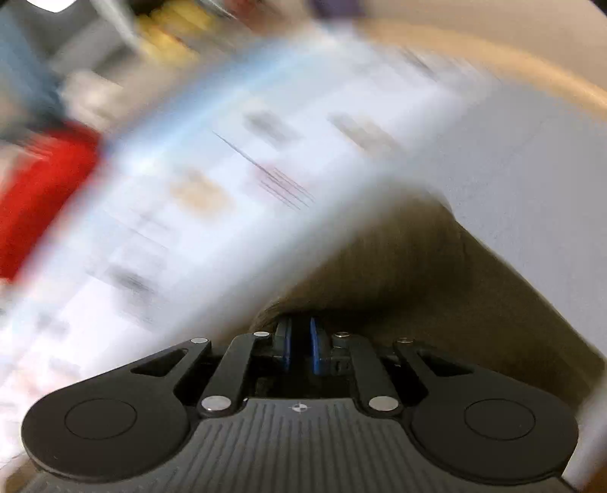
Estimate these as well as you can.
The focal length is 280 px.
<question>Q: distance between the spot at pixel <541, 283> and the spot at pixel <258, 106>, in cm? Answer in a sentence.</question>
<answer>The Euclidean distance from the spot at pixel <541, 283> to the spot at pixel <258, 106> measures 62.4 centimetres.</answer>
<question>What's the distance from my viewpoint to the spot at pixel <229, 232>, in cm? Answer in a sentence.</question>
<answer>Seen from the camera, the spot at pixel <229, 232> lies at a depth of 36.0 centimetres.</answer>
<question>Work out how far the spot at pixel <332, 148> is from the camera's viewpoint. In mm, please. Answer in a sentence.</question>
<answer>From the lens, the spot at pixel <332, 148> is about 384 millimetres away.</answer>
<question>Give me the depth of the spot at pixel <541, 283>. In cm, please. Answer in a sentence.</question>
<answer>From the lens, the spot at pixel <541, 283> is about 17.5 centimetres away.</answer>
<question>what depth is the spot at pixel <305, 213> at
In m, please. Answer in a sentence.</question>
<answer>Along the camera's viewing axis, the spot at pixel <305, 213> is 0.328 metres out.</answer>
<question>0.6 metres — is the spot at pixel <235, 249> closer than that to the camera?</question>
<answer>Yes.</answer>
